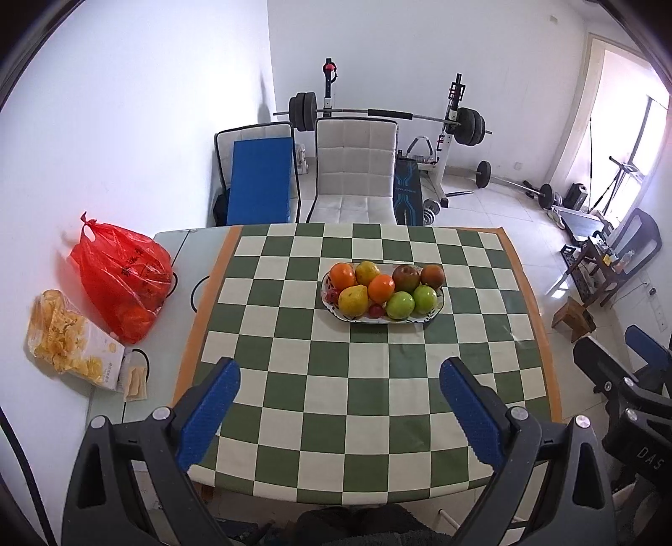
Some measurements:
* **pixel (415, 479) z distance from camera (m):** 0.352
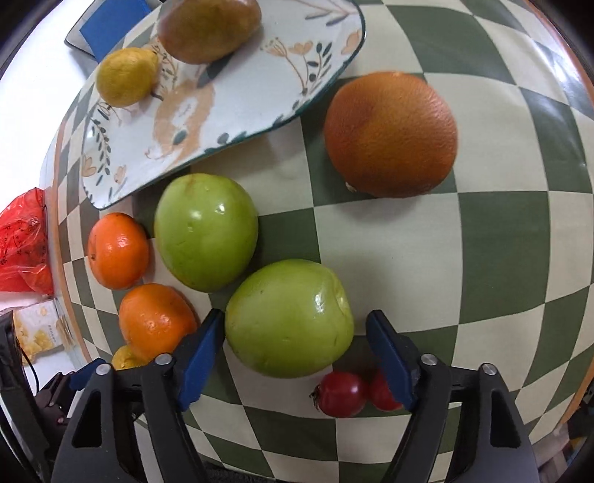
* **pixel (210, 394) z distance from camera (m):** 0.171
